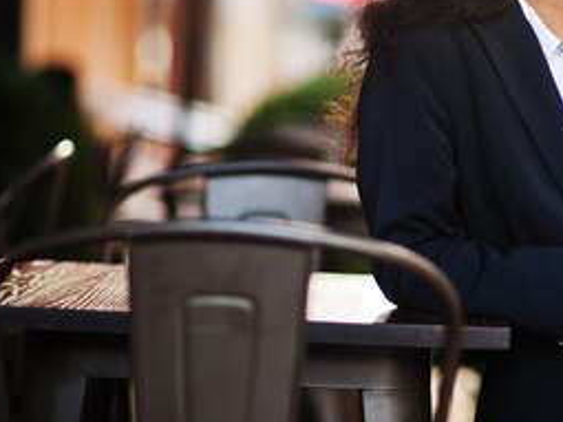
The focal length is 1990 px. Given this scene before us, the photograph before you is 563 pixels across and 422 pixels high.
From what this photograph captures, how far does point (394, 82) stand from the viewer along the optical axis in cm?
292

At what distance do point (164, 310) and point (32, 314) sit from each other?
435 millimetres

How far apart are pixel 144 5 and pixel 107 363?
2746 cm

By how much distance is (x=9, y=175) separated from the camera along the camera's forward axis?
23.0 feet

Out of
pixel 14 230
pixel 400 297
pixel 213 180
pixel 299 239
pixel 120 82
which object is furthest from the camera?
pixel 120 82

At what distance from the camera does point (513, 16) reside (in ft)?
9.70

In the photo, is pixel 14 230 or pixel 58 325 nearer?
pixel 58 325

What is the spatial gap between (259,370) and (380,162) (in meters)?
0.51

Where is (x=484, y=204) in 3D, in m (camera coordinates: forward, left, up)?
(2.91, -0.30, 0.01)

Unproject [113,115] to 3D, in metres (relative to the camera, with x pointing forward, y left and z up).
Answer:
(15.11, 1.26, 0.72)

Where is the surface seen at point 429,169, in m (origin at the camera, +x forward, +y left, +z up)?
(2.87, -0.21, 0.06)

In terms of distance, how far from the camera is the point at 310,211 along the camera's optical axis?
4.54m

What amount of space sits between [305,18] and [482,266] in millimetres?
51187

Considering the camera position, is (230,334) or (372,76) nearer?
(230,334)

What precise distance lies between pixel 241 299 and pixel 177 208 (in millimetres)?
3245

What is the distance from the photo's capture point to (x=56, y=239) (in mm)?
2539

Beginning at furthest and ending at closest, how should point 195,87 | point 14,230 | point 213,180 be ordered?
point 195,87 → point 14,230 → point 213,180

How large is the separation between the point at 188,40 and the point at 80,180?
1162 mm

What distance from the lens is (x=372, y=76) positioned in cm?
296

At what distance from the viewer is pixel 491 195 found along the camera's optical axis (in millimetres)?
2912

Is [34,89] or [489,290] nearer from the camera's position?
[489,290]

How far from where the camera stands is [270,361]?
98.9 inches

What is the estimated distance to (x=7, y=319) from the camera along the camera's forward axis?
2887 millimetres
